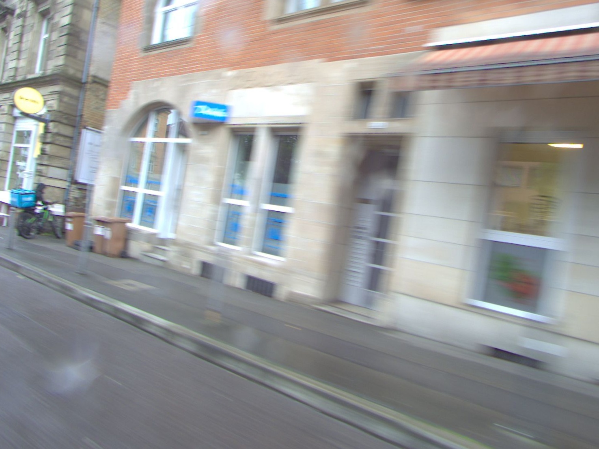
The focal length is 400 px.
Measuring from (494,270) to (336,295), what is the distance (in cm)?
277

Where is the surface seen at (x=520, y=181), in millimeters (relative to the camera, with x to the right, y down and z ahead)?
(4644, -866, 8310)

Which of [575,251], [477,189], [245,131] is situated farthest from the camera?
[245,131]

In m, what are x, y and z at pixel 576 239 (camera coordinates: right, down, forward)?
(3.15, 0.16, 4.46)

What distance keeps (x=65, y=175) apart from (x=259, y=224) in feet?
30.2

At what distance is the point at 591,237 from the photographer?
4398 millimetres

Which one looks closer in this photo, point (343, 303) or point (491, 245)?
point (491, 245)

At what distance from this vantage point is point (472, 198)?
204 inches

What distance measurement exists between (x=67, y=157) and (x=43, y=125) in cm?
131

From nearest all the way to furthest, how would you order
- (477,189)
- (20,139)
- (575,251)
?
(575,251) → (477,189) → (20,139)

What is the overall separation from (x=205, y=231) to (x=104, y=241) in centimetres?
327

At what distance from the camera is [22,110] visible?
12.8 m

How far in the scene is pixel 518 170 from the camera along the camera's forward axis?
8.32 meters

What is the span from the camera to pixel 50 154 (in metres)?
13.2

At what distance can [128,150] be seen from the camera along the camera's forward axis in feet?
36.2

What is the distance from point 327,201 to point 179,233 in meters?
3.92

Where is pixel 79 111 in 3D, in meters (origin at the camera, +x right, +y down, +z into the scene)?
(-7.37, -3.65, 13.72)

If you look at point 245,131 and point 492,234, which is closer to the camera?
point 492,234

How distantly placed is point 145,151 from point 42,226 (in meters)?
3.86

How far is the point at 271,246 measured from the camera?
773cm

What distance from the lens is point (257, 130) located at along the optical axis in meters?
7.88

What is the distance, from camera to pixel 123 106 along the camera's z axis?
1081cm
